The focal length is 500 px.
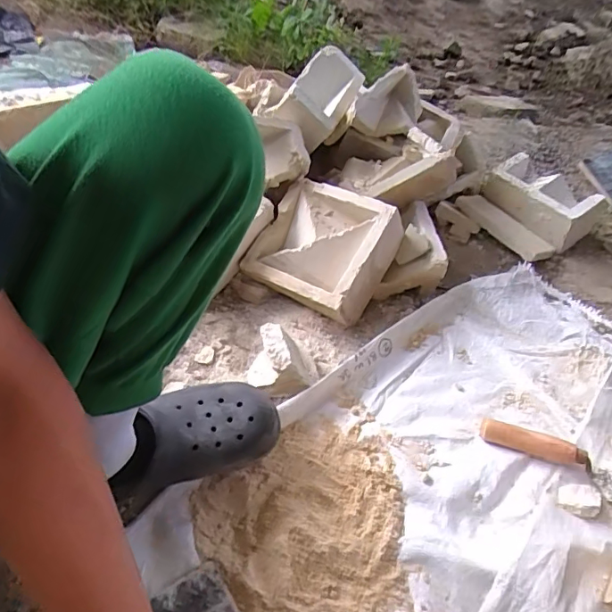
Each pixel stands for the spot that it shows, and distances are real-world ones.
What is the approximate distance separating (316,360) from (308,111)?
16.01 inches

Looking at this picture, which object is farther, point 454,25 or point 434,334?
point 454,25

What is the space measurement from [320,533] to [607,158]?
1029mm

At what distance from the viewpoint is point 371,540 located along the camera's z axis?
0.607 meters

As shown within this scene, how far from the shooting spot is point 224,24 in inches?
52.30

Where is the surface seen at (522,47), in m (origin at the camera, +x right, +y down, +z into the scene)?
(1.046, -1.248, 2.433)

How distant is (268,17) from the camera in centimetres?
127.2

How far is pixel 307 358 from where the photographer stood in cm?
74.2

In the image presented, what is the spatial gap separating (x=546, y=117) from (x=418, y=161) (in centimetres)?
123.2

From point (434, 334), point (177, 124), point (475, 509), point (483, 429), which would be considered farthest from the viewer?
point (434, 334)

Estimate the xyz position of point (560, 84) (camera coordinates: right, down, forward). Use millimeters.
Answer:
(1036, -902, 2048)

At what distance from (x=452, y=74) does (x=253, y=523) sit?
77.83 inches

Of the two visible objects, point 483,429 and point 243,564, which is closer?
point 243,564

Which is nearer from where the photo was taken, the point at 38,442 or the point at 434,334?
the point at 38,442

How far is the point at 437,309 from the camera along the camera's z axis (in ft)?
2.771

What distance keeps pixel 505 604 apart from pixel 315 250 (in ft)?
1.771

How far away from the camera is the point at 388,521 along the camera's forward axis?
0.622m

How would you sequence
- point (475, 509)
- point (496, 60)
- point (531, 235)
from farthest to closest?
point (496, 60)
point (531, 235)
point (475, 509)

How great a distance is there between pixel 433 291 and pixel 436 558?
455mm

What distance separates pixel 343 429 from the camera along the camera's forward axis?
0.699m

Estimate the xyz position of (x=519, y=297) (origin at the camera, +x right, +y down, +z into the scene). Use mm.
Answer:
(375, -15, 883)

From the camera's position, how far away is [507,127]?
1.369m

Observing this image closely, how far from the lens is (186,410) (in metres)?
0.609
